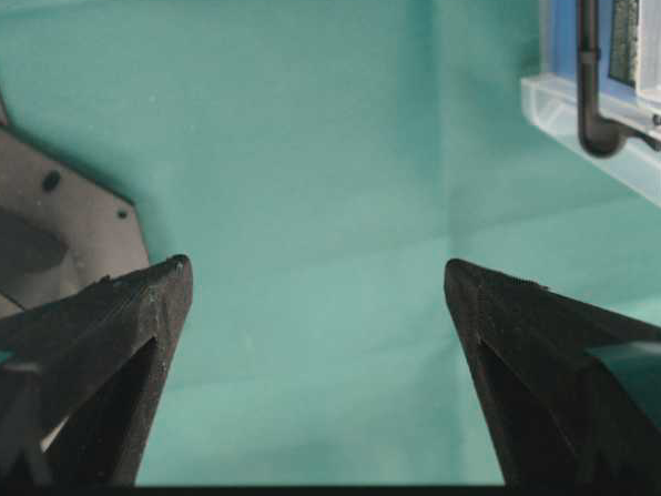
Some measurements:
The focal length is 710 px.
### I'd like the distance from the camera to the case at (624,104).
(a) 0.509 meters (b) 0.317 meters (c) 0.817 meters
(b)

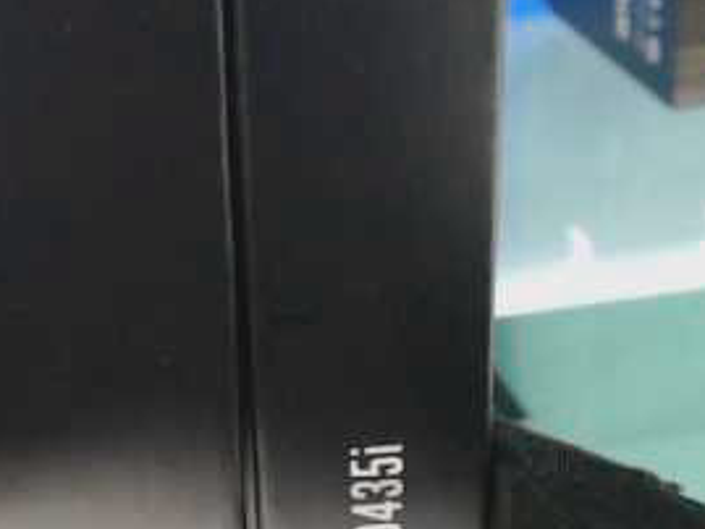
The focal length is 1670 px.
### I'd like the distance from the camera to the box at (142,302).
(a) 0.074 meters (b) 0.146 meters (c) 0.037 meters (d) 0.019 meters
(b)

